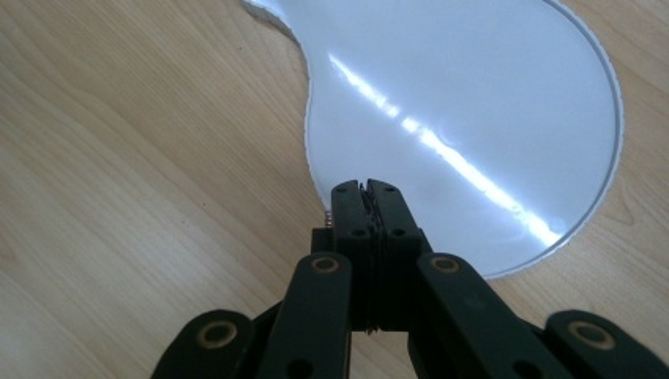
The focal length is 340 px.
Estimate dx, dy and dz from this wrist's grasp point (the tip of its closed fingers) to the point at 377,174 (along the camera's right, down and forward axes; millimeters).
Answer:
(16, -15, 83)

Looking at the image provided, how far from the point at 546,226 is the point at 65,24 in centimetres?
32.7

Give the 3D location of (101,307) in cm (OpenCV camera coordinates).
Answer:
(-15.9, 8.1, 23.2)

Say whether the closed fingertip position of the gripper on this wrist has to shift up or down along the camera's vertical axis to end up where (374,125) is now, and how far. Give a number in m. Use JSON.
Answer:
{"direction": "up", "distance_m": 0.043}

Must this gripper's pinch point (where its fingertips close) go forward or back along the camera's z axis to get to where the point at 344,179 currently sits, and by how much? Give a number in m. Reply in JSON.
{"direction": "forward", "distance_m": 0.085}

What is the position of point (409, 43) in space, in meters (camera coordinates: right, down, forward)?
(0.043, -0.082, 0.194)

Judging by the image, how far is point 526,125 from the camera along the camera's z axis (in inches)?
7.33

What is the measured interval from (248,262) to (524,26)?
21.1 centimetres

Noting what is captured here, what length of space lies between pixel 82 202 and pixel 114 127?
0.186ft

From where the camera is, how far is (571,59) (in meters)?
0.18

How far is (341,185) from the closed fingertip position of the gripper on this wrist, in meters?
0.02

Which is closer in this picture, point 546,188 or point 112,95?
point 546,188

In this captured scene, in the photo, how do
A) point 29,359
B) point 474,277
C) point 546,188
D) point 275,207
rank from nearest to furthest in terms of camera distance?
point 474,277 → point 546,188 → point 275,207 → point 29,359

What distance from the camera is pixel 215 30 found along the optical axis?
21.7 centimetres

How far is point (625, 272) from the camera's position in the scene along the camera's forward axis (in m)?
0.19

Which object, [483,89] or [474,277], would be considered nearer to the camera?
[474,277]

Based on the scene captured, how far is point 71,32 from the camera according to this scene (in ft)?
0.75

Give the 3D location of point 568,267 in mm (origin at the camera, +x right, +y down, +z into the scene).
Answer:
(134, 45, 194)

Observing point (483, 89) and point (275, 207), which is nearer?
point (483, 89)

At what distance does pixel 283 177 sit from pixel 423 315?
15.4 cm

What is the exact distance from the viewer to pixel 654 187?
0.19 metres

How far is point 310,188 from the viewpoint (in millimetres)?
212

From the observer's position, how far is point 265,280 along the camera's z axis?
21.7cm

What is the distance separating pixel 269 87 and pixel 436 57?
0.10 metres

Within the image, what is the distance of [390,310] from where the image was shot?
3.23 inches

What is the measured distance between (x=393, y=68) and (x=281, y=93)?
0.228 feet

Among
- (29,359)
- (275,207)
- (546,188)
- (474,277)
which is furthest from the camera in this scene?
(29,359)
